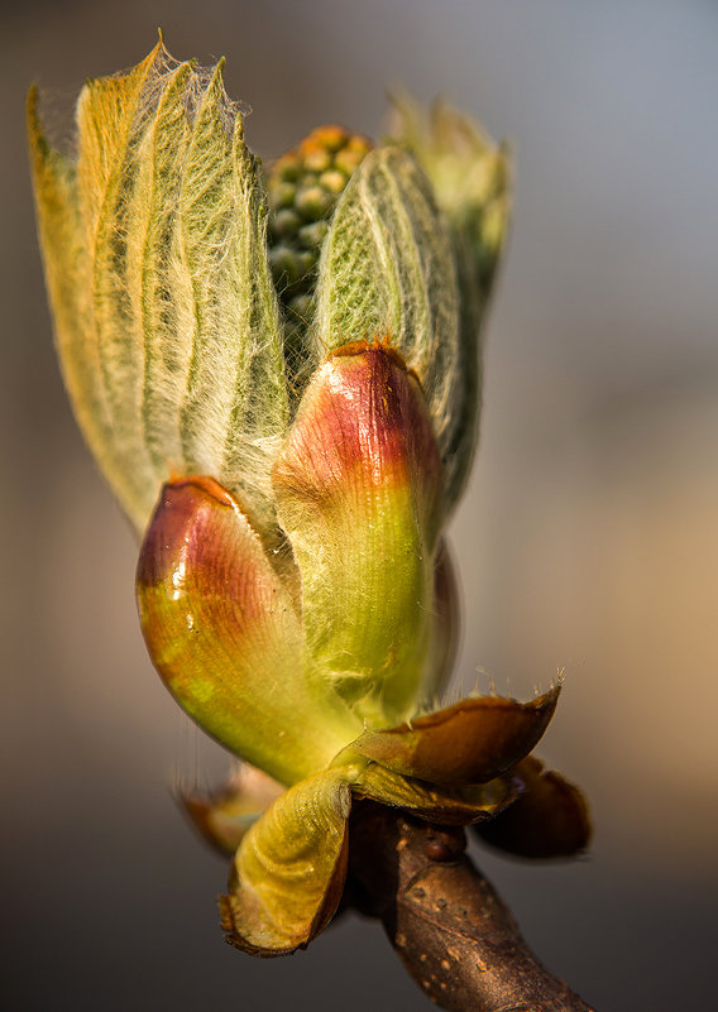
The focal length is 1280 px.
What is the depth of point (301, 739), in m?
0.082
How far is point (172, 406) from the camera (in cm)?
8.5
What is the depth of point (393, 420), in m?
0.078
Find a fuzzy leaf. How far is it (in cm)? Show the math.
Pixel: (166, 287)
Edges: (135, 67), (264, 533)
Size in pixels = √((264 - 135)² + (533 - 67)²) = 484 px
Real size ≈ 3.1 cm
Depth = focal length · real size / size in pixels = 1280 · 3.1 / 484 = 8.2 cm
